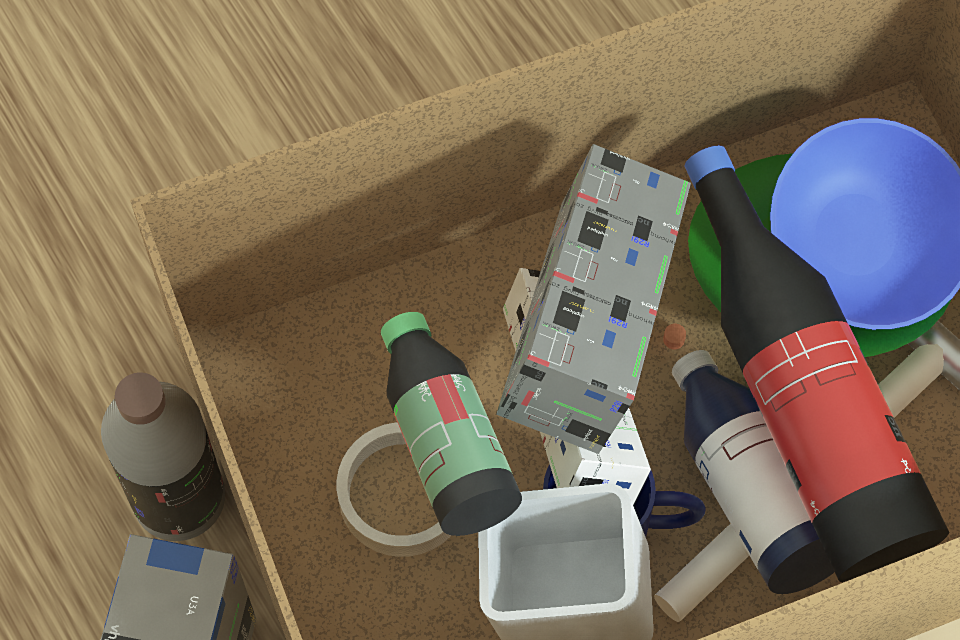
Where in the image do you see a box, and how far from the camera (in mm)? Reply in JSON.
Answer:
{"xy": [595, 301], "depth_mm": 1342}

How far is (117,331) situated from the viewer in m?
1.571

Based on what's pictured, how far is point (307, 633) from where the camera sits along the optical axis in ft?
4.846

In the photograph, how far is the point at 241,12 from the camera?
5.510 feet

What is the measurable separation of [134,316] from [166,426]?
229mm

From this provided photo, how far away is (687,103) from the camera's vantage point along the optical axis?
5.049 ft

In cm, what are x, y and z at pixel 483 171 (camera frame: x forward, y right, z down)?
(151.1, 0.2, -10.4)

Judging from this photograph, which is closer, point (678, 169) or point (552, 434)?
point (552, 434)

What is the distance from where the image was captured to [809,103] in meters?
1.619

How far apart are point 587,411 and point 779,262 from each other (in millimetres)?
177

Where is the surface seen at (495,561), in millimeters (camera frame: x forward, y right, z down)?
(1358, 10, 152)

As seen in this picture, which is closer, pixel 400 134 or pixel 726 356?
pixel 400 134

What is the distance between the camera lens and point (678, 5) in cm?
168.2

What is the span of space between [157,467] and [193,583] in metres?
0.085

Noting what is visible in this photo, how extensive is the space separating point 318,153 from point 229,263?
133mm

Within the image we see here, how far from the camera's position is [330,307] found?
1.575 metres

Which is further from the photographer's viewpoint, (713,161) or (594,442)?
(713,161)

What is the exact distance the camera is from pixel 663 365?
1557 mm
